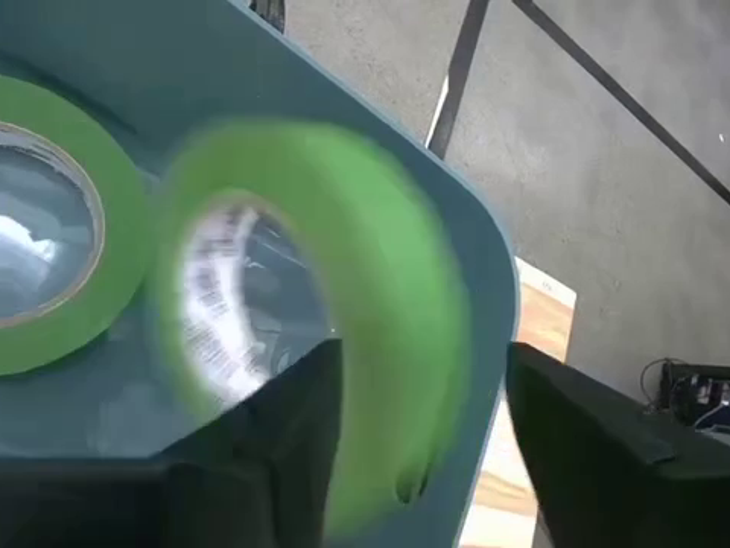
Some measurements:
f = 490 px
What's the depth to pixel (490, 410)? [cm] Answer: approximately 19.3 centimeters
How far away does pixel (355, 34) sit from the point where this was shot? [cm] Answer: approximately 133.1 centimeters
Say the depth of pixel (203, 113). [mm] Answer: approximately 202 millimeters
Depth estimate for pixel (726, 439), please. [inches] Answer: approximately 47.4 inches
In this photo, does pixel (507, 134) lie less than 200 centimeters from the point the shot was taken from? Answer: yes
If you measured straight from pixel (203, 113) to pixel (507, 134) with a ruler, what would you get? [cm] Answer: approximately 153.6 centimeters
